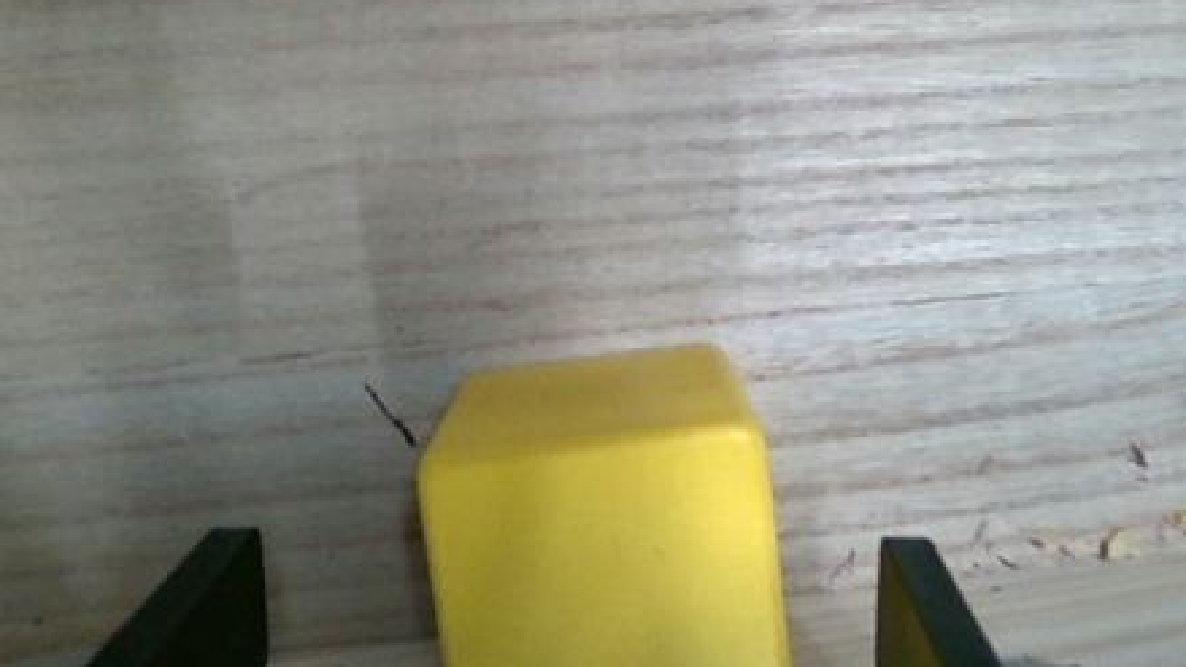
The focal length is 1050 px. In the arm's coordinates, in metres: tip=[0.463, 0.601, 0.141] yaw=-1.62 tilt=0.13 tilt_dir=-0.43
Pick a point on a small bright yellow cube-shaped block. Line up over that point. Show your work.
Small bright yellow cube-shaped block: pixel (598, 503)
Where the gripper would land: (580, 562)
Error right in the image ~ 0.002 m
Error up in the image ~ 0.014 m
Image right, in the arm's axes = (cos(yaw), sin(yaw)) = (cos(-1.62), sin(-1.62)) = (-0.049, -0.999)
Image up, in the arm's axes = (-sin(yaw), cos(yaw)) = (0.999, -0.049)
Move = error right * image right + error up * image up = 0.002 * (-0.049, -0.999) + 0.014 * (0.999, -0.049) = (0.014, -0.003) m
Target = tip + move = (0.463, 0.601) + (0.014, -0.003) = (0.477, 0.598) m
Length of the move = sqrt(0.014**2 + (-0.003)**2) = 0.014 m
Lined up before the move (within 0.02 m)? 0.014 < 0.02, so yes
